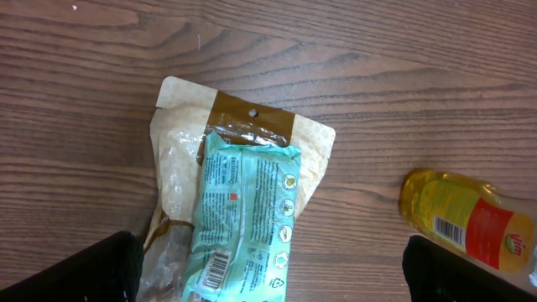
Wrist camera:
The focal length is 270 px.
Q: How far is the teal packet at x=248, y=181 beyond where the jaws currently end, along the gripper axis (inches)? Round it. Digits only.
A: 4
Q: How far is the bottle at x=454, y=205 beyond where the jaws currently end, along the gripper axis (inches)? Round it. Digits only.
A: 4
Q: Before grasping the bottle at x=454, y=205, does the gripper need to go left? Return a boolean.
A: false
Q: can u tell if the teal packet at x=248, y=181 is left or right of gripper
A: left
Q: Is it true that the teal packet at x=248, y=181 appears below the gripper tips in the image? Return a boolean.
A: false
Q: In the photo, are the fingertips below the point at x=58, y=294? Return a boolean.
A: false
